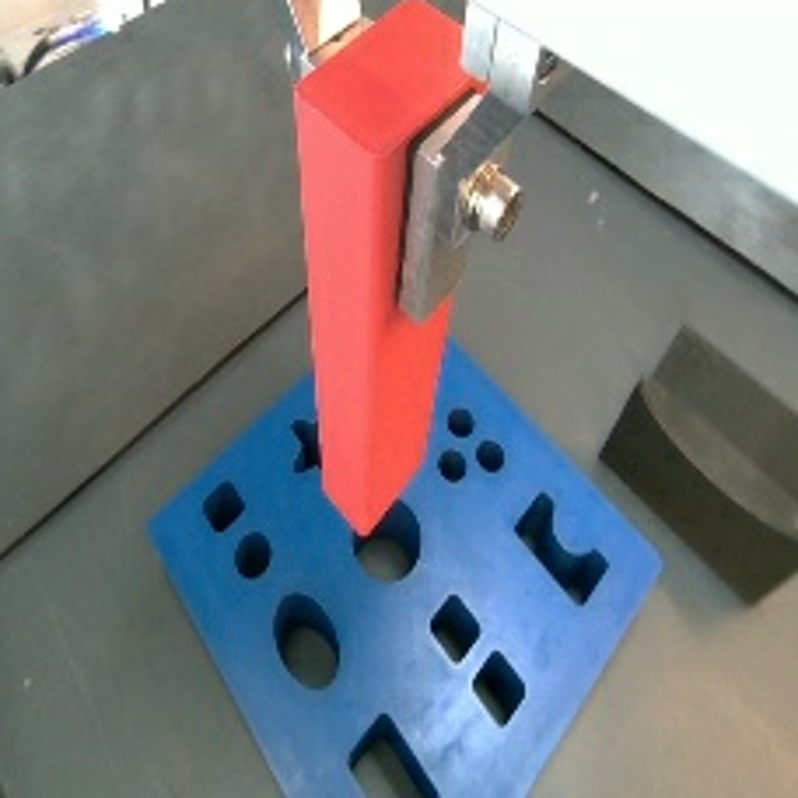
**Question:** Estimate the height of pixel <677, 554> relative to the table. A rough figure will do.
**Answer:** 0 cm.

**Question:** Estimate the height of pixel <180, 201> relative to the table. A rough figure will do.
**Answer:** 9 cm.

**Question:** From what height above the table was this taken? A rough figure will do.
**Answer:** 38 cm.

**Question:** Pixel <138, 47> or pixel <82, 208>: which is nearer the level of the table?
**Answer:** Pixel <82, 208>.

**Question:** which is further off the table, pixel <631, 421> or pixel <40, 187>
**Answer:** Pixel <40, 187>.

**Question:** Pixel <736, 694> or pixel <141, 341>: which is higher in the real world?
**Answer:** Pixel <141, 341>.

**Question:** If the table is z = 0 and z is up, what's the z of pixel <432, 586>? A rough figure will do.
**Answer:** 5 cm.

